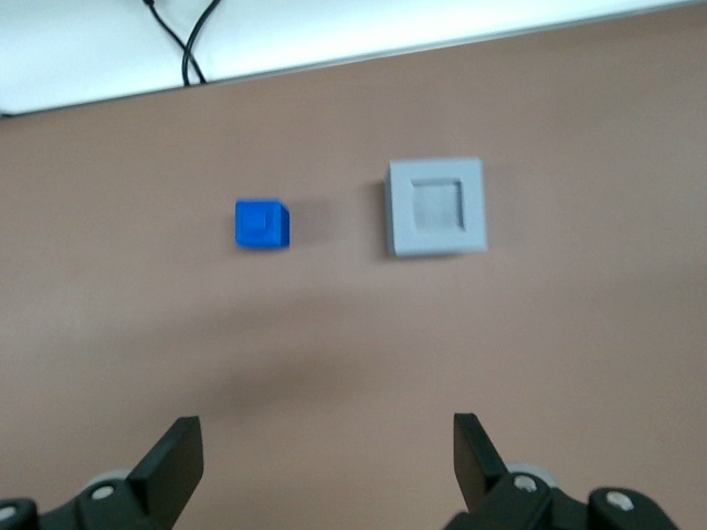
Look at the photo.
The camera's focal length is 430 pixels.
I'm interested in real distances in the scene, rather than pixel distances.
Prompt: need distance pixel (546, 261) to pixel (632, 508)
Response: 44.8 cm

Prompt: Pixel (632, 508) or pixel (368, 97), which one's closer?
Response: pixel (632, 508)

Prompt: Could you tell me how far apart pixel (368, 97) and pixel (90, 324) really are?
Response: 41.4 cm

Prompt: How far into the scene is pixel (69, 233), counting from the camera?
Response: 48.6 cm

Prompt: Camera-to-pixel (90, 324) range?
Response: 48.3 cm

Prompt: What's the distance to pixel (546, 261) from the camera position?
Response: 49.7 cm

